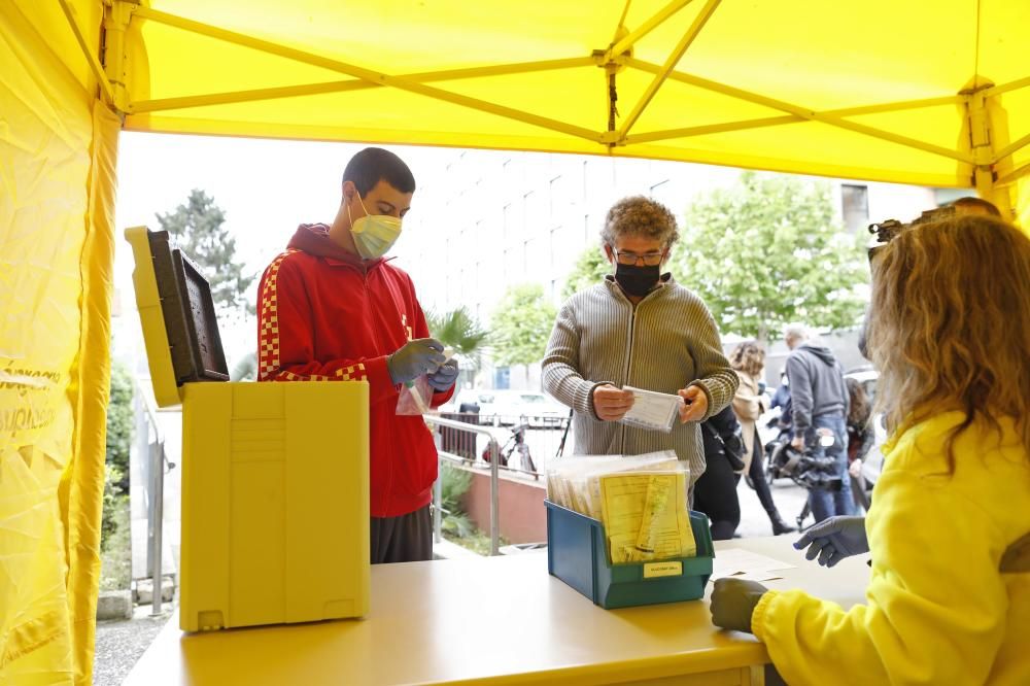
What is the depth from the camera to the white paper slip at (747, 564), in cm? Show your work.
Edges: (713, 563), (795, 566)
True span across the line of sight ≈ 18.9 cm
Span in pixels = √((795 − 713)² + (566 − 563)²) = 82 px
Focal length ≈ 680 px
Depth = focal length × true span / span in pixels = 680 × 18.9 / 82 = 156.7 cm
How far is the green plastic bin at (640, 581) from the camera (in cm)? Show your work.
Edges: (546, 553), (713, 565)
True span across the line of sight ≈ 32.0 cm
Span in pixels = √((713 − 546)² + (565 − 553)²) = 167 px
Depth = focal length × true span / span in pixels = 680 × 32.0 / 167 = 130.3 cm
